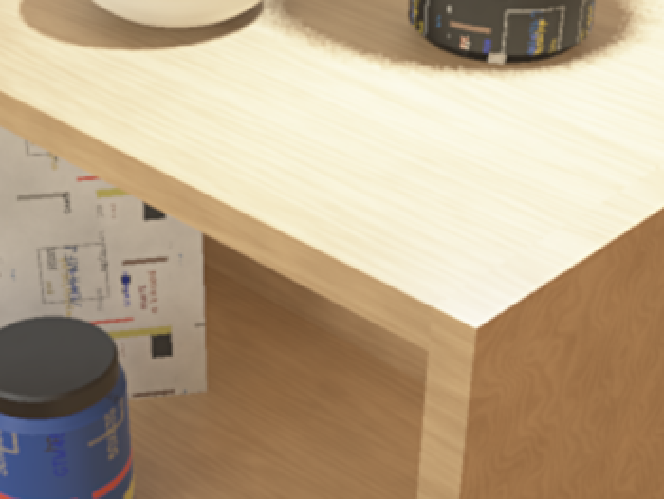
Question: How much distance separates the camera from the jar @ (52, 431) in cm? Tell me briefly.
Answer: Measured from the camera, the jar @ (52, 431) is 66.1 centimeters away.

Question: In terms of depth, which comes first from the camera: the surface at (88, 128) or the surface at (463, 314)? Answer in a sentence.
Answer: Looking at the surface at (88, 128) and the surface at (463, 314), the camera sits closer to the surface at (463, 314).

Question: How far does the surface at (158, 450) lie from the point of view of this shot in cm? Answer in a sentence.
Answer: Seen from the camera, the surface at (158, 450) lies at a depth of 78.1 centimeters.

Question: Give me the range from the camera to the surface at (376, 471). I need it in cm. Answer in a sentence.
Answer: From where the picture was taken, the surface at (376, 471) is about 77.0 centimeters away.

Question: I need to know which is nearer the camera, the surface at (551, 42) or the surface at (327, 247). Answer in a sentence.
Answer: Of the surface at (551, 42) and the surface at (327, 247), the shallower in depth is the surface at (327, 247).

